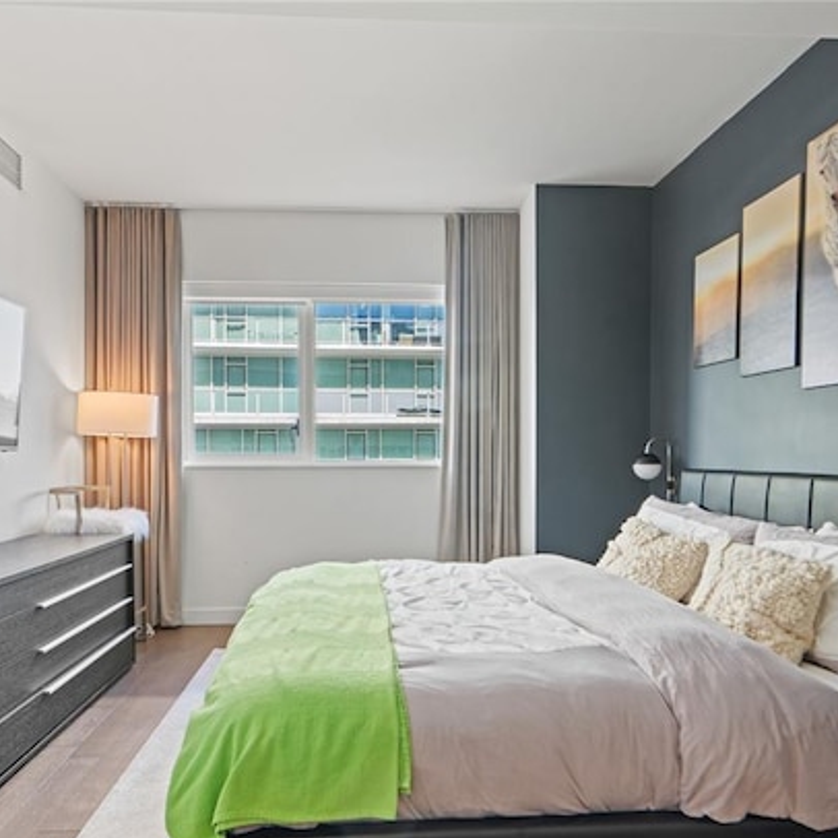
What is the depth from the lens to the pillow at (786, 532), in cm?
255.2
